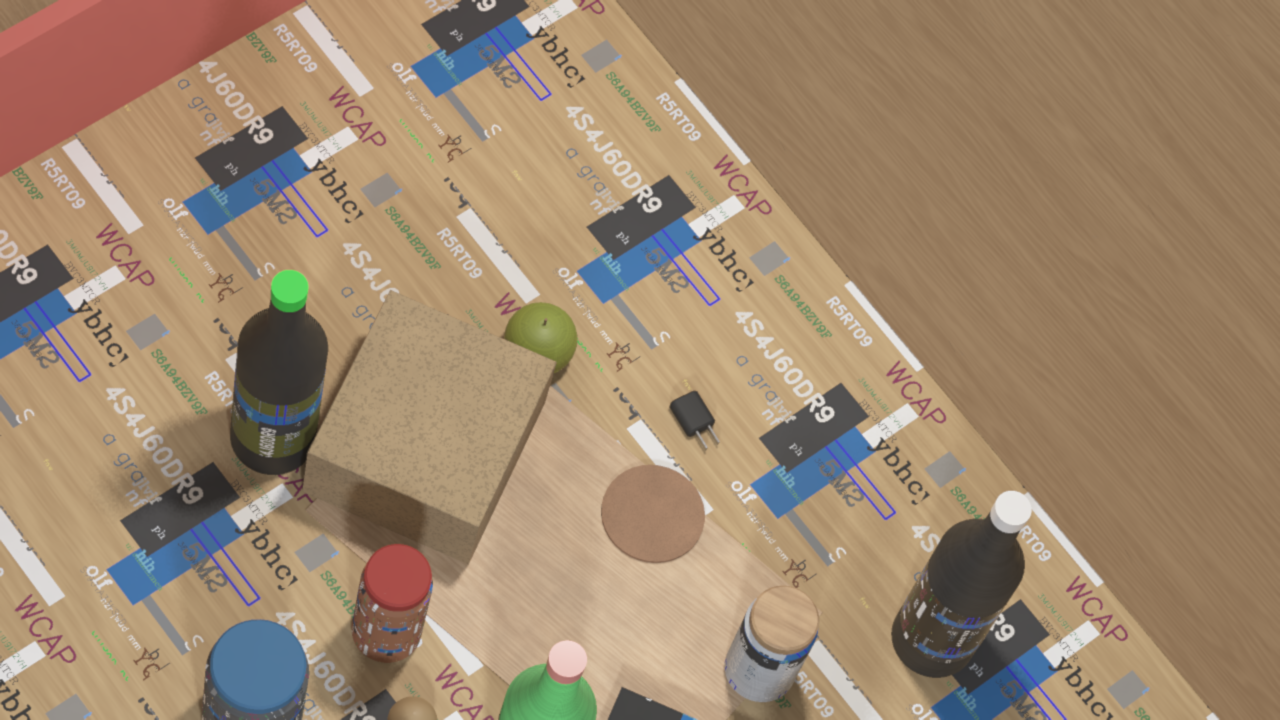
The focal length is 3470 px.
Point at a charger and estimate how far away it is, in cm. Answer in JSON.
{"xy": [693, 416], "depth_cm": 312.0}
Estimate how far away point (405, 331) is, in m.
3.033
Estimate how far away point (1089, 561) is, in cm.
411.8
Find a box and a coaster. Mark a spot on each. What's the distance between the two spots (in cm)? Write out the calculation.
Box: at (428, 426), depth ≈ 299.8 cm
Coaster: at (653, 513), depth ≈ 308.6 cm
Gap across the image ≈ 21.0 cm
Depth gap = 308.6 - 299.8 = 8.8 cm
Distance = sqrt(gap across the image^2 + depth gap^2) = sqrt(21.0^2 + 8.8^2) = 22.8 cm
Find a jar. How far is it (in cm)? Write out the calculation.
Position in the image: (256, 674)
Edge pixels: (205, 669), (308, 669)
Span in pixels = 308 - 205 = 103 px
Physical span ≈ 8.4 cm
Depth = focal length * physical span / span in pixels = 3470 * 8.4 / 103 = 283.0 cm
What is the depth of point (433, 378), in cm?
301.8
